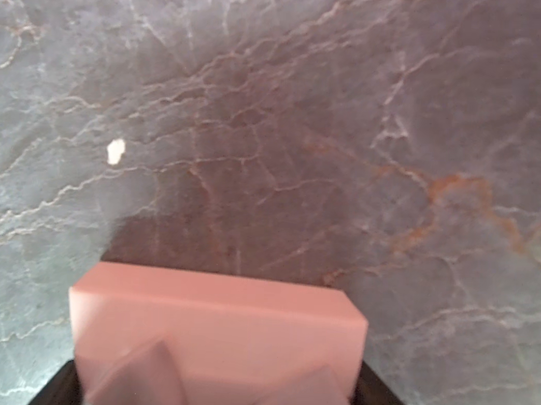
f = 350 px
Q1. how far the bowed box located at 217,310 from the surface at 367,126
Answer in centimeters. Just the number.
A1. 6

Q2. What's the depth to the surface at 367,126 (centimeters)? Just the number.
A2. 10

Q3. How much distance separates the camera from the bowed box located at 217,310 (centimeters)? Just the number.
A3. 8

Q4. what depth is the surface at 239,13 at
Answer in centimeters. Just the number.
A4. 10

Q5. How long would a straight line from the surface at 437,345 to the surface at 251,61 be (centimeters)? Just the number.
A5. 9

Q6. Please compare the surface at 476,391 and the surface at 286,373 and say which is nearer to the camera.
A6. surface at 286,373

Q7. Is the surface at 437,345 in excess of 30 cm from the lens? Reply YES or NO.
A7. NO

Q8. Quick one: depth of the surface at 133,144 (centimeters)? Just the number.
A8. 10

